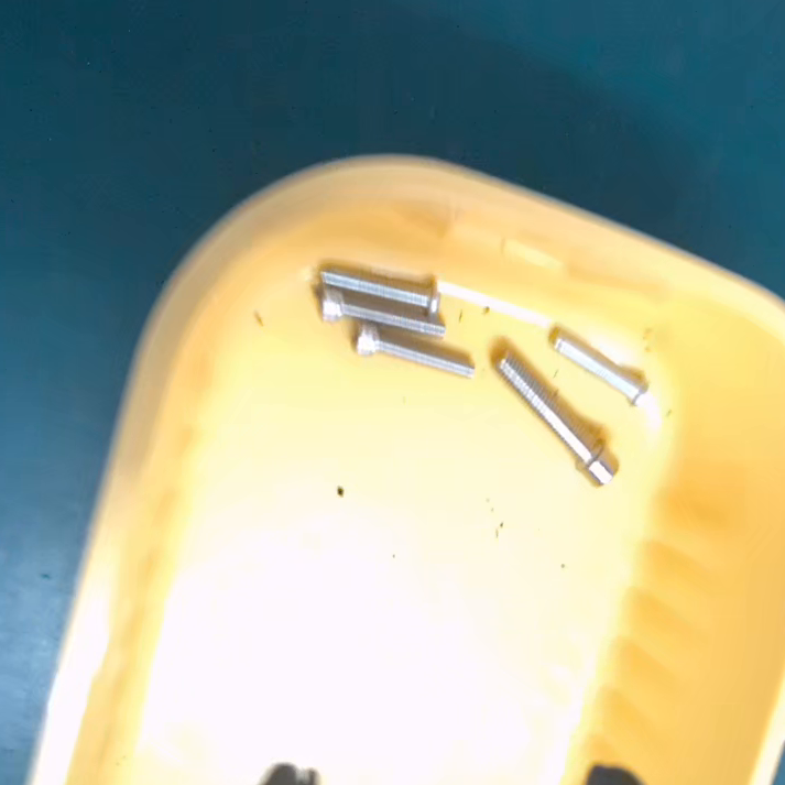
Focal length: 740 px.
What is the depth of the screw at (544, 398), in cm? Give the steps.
Physical size ≈ 5.0 cm
Opposite edges: (501, 347), (611, 477)
Size in pixels = √((611 − 501)² + (477 − 347)²) = 170 px
Depth = focal length × physical size ÷ size in pixels = 740 × 5.0 ÷ 170 = 21.8 cm
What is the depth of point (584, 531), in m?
0.225
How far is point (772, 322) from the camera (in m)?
0.164
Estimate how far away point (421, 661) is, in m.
0.218
